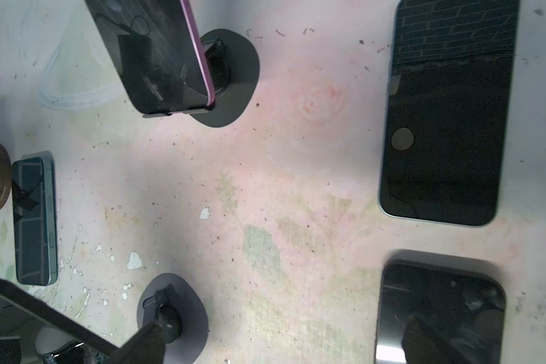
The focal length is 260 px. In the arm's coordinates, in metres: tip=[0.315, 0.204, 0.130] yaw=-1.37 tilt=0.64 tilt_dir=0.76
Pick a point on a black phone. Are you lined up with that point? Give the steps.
Black phone: pixel (34, 186)
Going straight down, the gripper lands at: (330, 263)
Error right in the picture ≈ -0.357 m
Error up in the picture ≈ 0.062 m
Picture right, in the arm's axes = (cos(yaw), sin(yaw)) = (cos(-1.37), sin(-1.37)) = (0.199, -0.980)
Picture up, in the arm's axes = (-sin(yaw), cos(yaw)) = (0.980, 0.199)
Move = error right × picture right + error up × picture up = -0.357 × (0.199, -0.980) + 0.062 × (0.980, 0.199) = (-0.010, 0.362) m
New position = tip + move = (0.315, 0.204) + (-0.010, 0.362) = (0.305, 0.566) m
Distance to move = √((-0.010)² + 0.362²) = 0.362 m
Lined up (within 0.02 m)? 0.362 ≥ 0.02, so no
